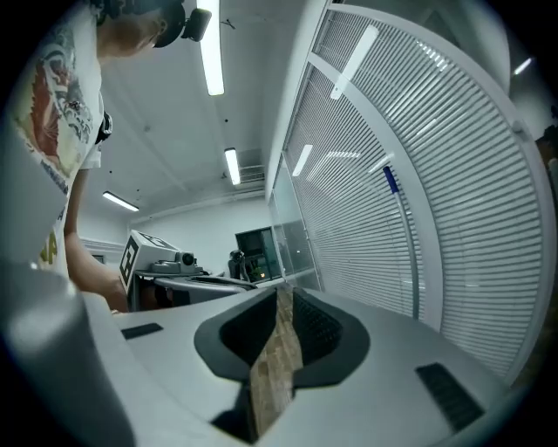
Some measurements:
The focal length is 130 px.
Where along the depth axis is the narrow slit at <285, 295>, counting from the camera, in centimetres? 278.1 centimetres
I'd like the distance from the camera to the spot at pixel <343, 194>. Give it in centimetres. 85.5 centimetres
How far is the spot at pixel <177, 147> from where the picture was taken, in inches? 90.3 inches
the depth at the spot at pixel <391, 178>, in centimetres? 45.1 centimetres
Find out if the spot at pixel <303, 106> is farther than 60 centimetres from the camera Yes
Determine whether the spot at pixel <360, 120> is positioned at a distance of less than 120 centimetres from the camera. Yes
